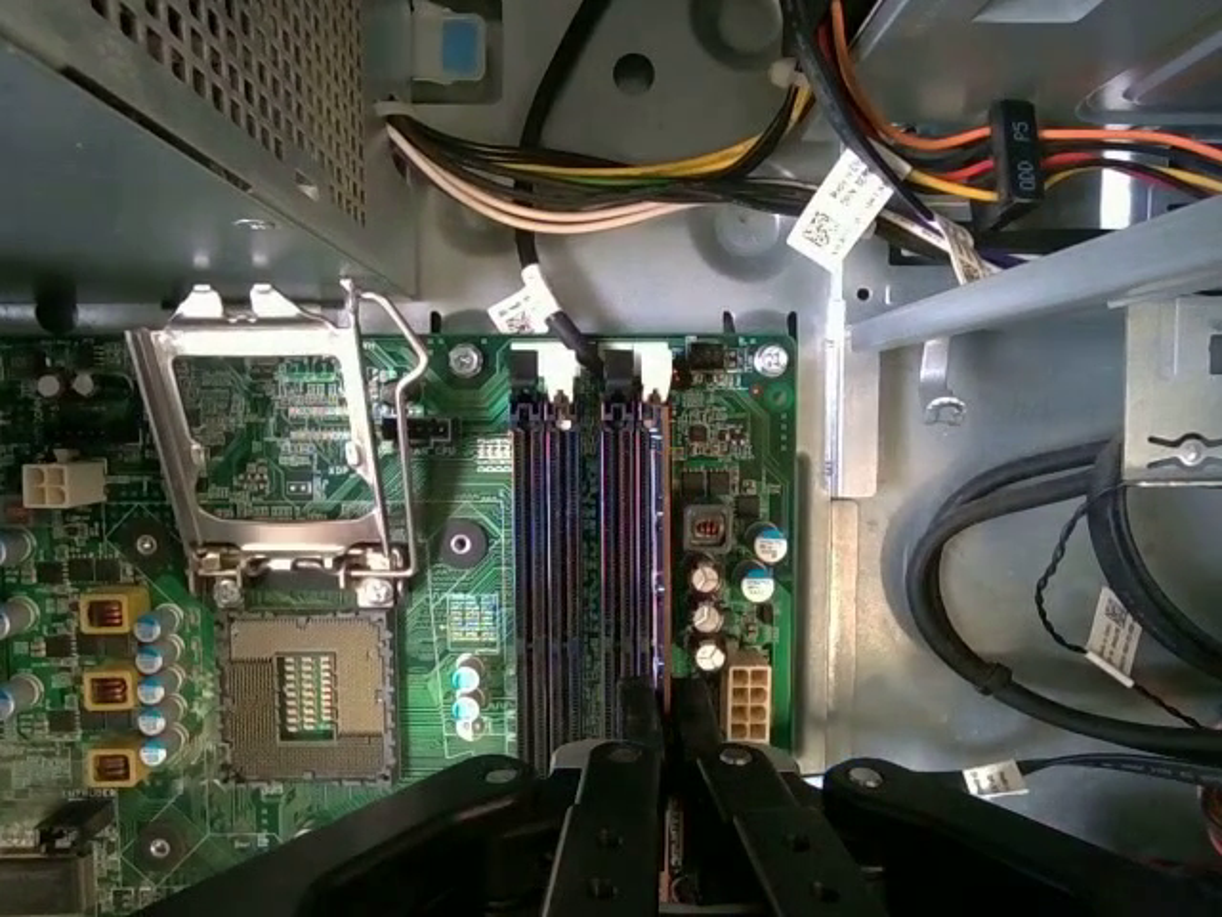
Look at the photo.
> Not the length, the width: how wide is the socket at x=306, y=688? (Unit: millimeters) Leave out the unit.
40
> Between the ram at x=657, y=556 and the socket at x=306, y=688, what's the distance? (Unit: millimeters) Leave out the unit.
91
> What is the depth value of the ram at x=657, y=556? (Unit: millimeters) Leave out the unit.
169
> Please report the distance between the lens and the socket at x=306, y=688. (Unit: millimeters) Leave out the unit.
182
